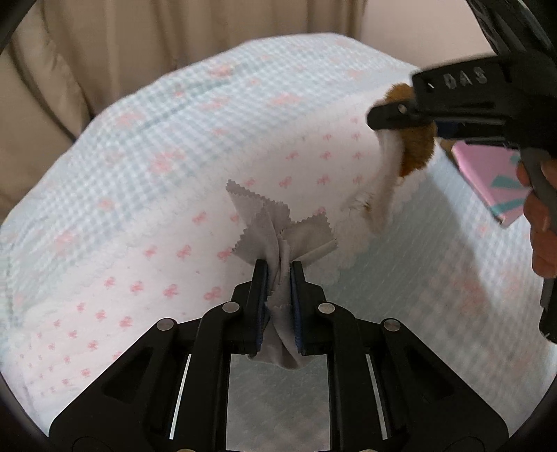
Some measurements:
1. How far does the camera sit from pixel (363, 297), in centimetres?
Roughly 16 cm.
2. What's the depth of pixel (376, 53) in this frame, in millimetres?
Somewhere near 509 mm.
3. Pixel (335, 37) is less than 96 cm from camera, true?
Yes
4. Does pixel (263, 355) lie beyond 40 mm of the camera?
Yes
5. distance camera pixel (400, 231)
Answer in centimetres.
That's 18 cm.
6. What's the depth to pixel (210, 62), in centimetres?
37 cm or so.
